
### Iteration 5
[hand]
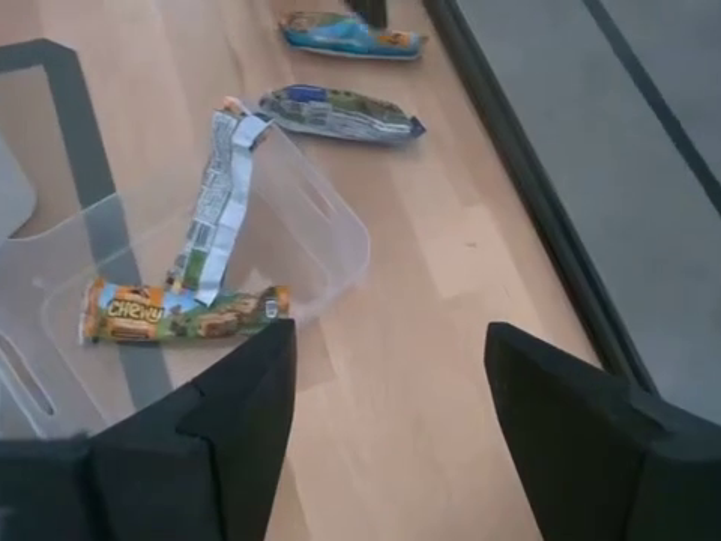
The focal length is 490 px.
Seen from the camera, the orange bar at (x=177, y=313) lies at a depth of 31.3 cm.
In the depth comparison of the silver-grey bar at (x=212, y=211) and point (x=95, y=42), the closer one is the silver-grey bar at (x=212, y=211).

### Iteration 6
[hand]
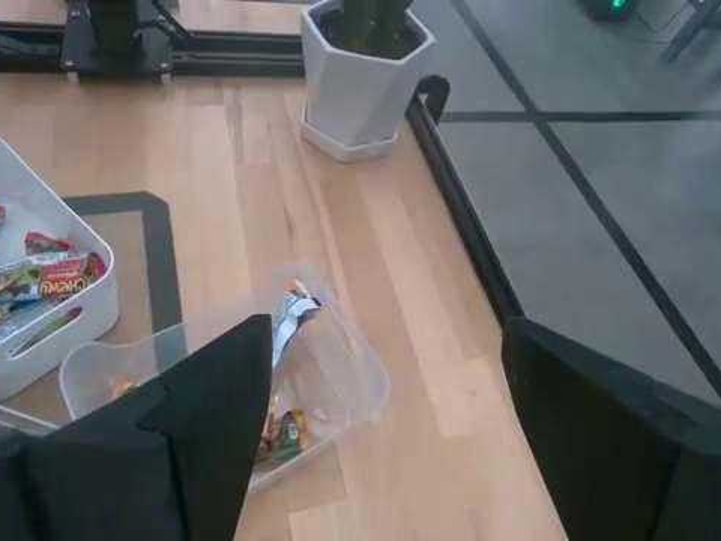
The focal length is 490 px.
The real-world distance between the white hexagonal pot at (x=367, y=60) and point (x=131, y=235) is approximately 28.8 cm.
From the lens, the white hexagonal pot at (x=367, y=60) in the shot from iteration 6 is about 47.2 cm away.
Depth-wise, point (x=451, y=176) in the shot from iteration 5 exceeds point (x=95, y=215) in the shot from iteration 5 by 6.4 cm.
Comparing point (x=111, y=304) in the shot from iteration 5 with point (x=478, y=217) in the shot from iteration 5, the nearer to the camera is point (x=111, y=304) in the shot from iteration 5.
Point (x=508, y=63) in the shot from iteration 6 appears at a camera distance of 248.1 cm.
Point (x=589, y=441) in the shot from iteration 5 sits 7.0 cm from the camera.
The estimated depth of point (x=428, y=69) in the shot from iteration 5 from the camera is 44.0 cm.
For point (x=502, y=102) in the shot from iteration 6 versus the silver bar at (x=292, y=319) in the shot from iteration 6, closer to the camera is the silver bar at (x=292, y=319) in the shot from iteration 6.
